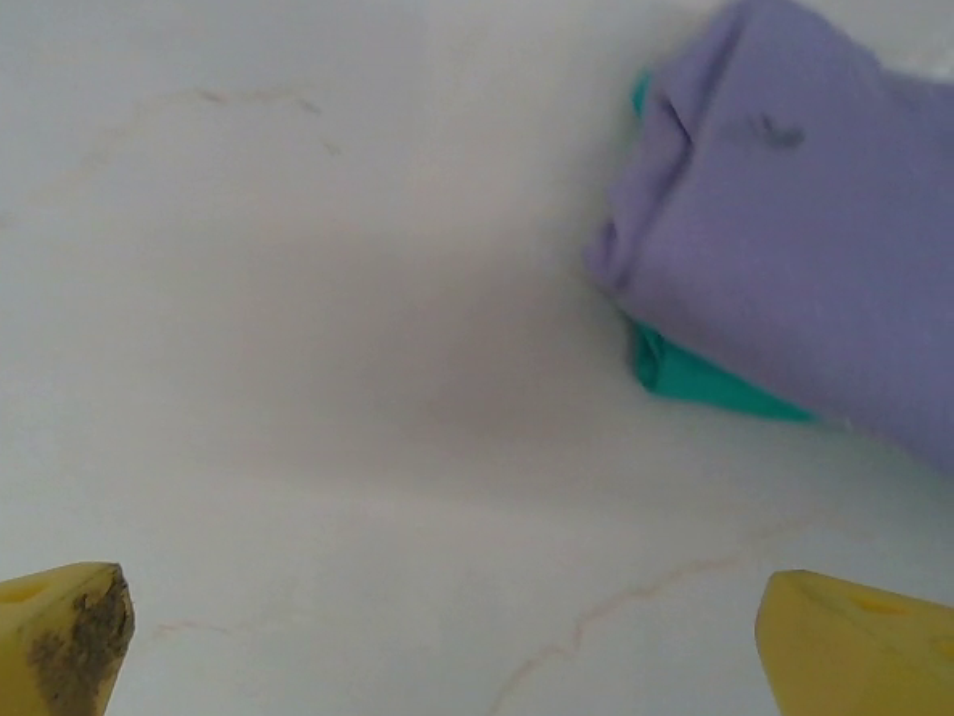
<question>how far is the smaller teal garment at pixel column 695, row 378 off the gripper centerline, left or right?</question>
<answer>Right by 8.8 centimeters.</answer>
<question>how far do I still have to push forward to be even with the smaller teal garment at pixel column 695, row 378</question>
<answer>Approx. 12.8 centimeters.</answer>
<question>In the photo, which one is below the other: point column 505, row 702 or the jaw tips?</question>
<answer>Point column 505, row 702.</answer>
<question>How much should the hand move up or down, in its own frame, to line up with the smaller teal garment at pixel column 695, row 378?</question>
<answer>Down by 2.8 centimeters.</answer>
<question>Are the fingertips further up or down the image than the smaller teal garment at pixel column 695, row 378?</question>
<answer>Down.</answer>
